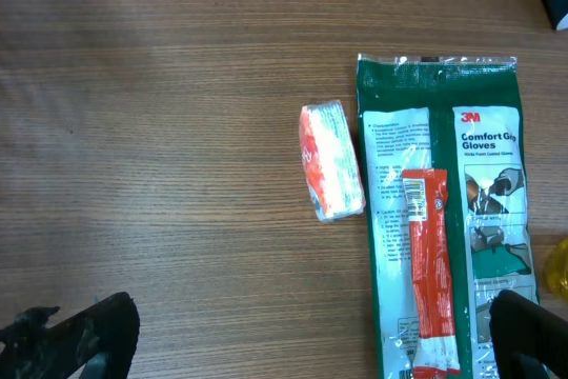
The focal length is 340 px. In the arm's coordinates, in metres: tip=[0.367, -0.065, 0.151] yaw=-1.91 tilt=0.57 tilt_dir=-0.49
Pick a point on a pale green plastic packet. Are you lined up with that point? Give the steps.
Pale green plastic packet: pixel (440, 120)
Spot straight below the gripper: (293, 259)
Error right in the picture ≈ 0.111 m
Error up in the picture ≈ 0.107 m
Picture right, in the arm's axes = (cos(yaw), sin(yaw)) = (cos(-1.91), sin(-1.91)) = (-0.333, -0.943)
Picture up, in the arm's axes = (-sin(yaw), cos(yaw)) = (0.943, -0.333)
Move = error right * picture right + error up * picture up = 0.111 * (-0.333, -0.943) + 0.107 * (0.943, -0.333) = (0.064, -0.140) m
New position = tip + move = (0.367, -0.065) + (0.064, -0.140) = (0.431, -0.205) m
Length of the move = sqrt(0.064^2 + (-0.140)^2) = 0.154 m
Lined up (within 0.02 m)? 0.154 >= 0.02, so no
